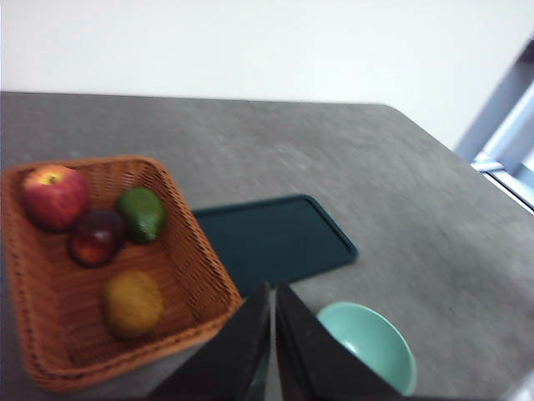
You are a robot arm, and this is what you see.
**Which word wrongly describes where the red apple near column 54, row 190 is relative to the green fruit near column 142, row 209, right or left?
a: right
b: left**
a

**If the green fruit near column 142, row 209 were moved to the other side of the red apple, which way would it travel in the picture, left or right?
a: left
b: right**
a

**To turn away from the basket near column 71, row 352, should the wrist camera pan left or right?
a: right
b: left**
a

